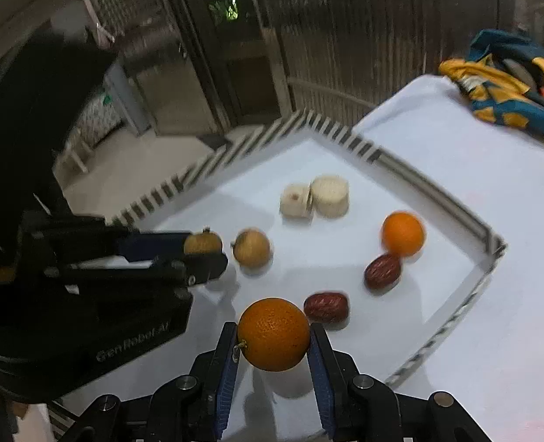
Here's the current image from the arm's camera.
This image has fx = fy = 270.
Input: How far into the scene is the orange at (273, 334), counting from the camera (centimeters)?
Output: 9.6 cm
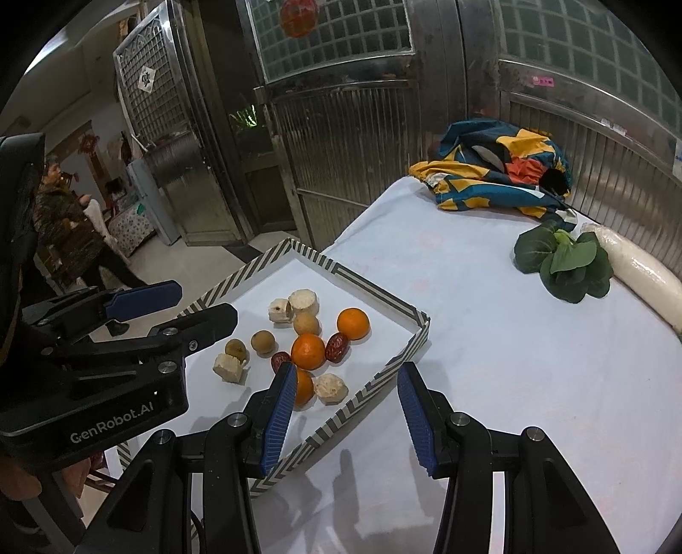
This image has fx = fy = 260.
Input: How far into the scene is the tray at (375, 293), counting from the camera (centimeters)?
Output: 26.9 cm
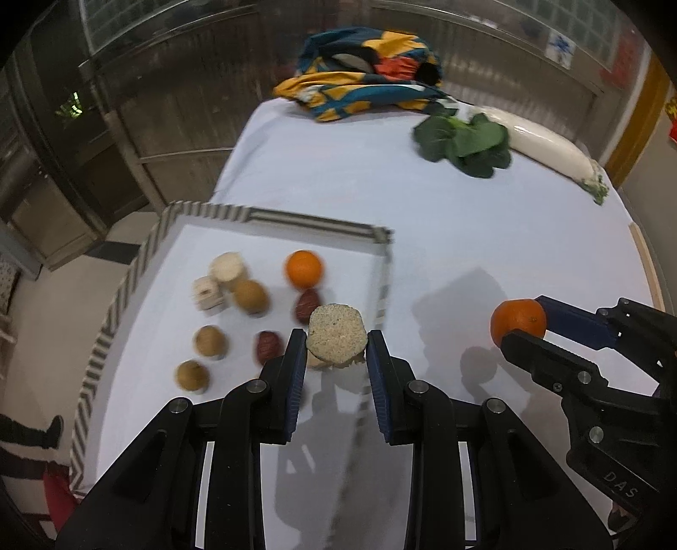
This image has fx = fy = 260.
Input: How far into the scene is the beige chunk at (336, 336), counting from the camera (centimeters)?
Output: 11.5 cm
